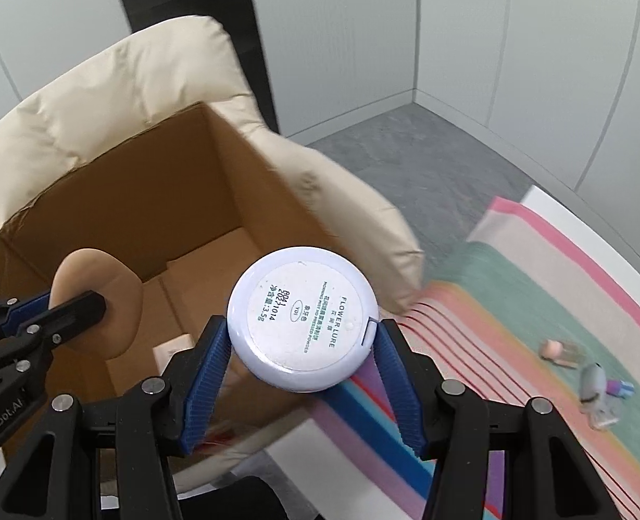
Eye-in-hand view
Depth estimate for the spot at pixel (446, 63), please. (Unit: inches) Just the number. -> 43.7
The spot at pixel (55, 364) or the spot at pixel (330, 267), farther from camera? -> spot at pixel (55, 364)
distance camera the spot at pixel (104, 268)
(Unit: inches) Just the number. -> 5.9
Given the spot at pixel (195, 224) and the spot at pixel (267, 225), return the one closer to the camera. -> spot at pixel (267, 225)
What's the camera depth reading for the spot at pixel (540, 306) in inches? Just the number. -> 12.9
